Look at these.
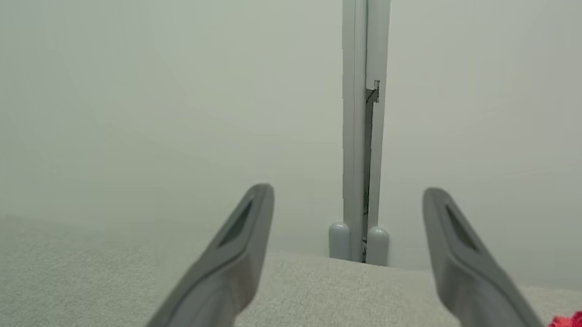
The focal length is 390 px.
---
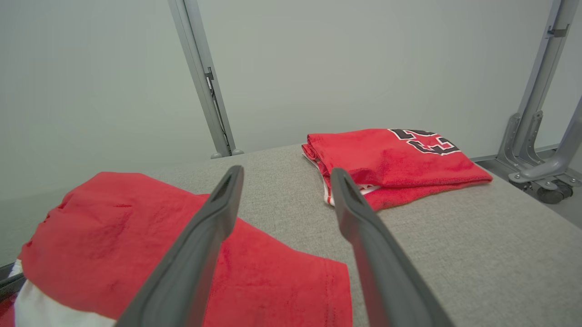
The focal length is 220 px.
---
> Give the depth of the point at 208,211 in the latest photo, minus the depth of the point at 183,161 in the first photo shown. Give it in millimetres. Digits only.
-678
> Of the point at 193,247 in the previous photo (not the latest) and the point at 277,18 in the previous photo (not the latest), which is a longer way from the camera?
point at 277,18 in the previous photo (not the latest)
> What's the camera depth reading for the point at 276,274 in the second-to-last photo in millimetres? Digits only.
380
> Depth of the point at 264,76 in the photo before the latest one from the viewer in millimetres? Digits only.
634
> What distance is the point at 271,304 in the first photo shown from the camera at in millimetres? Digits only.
332
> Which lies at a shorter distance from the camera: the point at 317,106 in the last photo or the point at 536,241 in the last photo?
point at 536,241 in the last photo
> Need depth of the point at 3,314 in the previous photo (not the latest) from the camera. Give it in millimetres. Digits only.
343
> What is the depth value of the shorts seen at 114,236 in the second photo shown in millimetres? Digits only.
179
